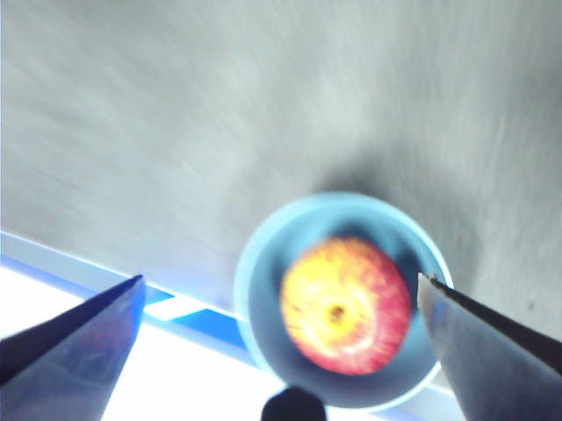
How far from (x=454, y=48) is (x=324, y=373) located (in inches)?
8.59

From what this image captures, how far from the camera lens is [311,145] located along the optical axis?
275 mm

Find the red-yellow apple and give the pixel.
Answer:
(344, 305)

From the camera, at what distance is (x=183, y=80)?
290 mm

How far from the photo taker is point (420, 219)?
26.4cm

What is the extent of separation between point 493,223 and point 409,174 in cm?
6.1

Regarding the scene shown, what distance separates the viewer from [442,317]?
0.353 ft

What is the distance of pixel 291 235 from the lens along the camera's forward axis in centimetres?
25.8

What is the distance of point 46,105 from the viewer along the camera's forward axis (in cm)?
31.4

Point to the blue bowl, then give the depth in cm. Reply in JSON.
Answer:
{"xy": [259, 325], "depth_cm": 24.1}

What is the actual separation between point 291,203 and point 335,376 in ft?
0.38

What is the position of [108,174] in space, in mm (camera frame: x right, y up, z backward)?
(-139, 27, -308)

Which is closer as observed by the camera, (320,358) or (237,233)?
(320,358)

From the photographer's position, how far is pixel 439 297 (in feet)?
0.36

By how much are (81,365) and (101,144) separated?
10.45 inches

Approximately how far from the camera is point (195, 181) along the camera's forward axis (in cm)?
29.4

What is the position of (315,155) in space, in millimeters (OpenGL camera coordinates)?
(19, 37, -275)

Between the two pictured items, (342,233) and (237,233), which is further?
(237,233)

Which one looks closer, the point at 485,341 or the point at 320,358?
the point at 485,341
